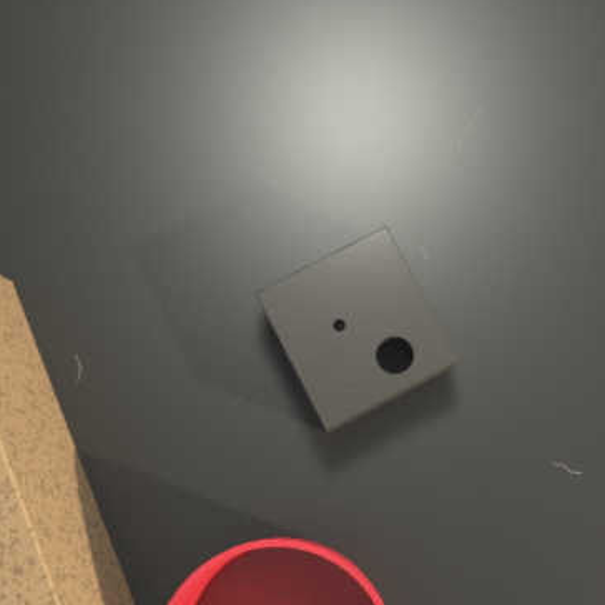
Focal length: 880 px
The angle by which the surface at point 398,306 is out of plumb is 90 degrees.
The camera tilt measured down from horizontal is 79 degrees.
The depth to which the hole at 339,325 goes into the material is 0.9cm.
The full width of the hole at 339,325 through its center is 0.5cm.
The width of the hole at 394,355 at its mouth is 1.6cm.
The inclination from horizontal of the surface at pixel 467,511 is 0 degrees.
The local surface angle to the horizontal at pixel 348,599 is 0 degrees.
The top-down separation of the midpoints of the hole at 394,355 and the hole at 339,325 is 2.6cm.
